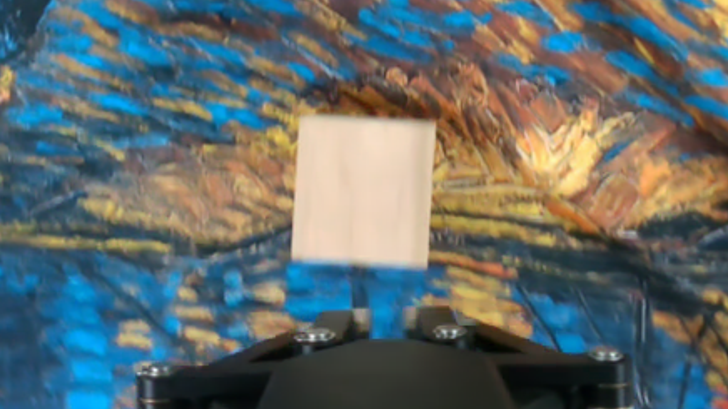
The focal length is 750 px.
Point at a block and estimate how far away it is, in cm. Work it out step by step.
Location: (366, 157)
Edge pixels: (358, 264), (367, 119)
Apparent span = sqrt((367 - 358)^2 + (264 - 119)^2) = 145 px
Real span: about 6.2 cm
Depth = focal length * real span / apparent span = 750 * 6.2 / 145 = 32.1 cm
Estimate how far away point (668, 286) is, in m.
0.380
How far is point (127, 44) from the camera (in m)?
0.374
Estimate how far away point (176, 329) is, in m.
0.382
